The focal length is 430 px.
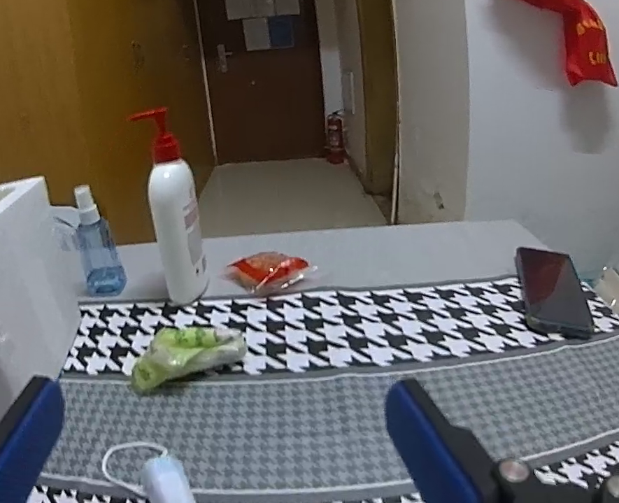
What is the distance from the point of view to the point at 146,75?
1959mm

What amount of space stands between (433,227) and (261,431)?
400 mm

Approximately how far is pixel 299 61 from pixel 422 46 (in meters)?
2.246

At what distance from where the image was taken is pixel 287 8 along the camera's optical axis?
3.353 metres

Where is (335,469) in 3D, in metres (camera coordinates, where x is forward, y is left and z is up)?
(0.252, -0.022, -0.139)

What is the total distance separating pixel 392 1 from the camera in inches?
71.00

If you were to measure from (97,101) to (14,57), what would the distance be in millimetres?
372

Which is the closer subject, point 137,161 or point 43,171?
point 43,171

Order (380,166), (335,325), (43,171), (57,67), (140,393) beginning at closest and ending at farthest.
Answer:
1. (140,393)
2. (335,325)
3. (57,67)
4. (43,171)
5. (380,166)

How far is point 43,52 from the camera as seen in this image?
3.756 ft

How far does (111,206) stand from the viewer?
58.63 inches

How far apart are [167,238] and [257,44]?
359.2cm

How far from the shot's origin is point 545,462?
23.8 cm

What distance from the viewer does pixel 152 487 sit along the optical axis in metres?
0.197

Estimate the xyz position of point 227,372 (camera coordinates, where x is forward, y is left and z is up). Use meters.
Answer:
(0.338, 0.065, -0.100)

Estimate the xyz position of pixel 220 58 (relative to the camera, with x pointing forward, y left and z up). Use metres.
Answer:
(3.502, 0.731, 1.734)

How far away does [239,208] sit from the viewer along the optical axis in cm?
284.7

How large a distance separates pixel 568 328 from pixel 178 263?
1.289ft

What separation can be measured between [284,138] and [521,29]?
2904mm

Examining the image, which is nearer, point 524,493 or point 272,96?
point 524,493

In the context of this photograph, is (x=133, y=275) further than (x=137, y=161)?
No

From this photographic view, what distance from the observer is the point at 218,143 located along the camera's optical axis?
382.9cm

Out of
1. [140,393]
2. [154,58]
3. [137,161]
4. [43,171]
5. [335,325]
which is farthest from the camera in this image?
[154,58]
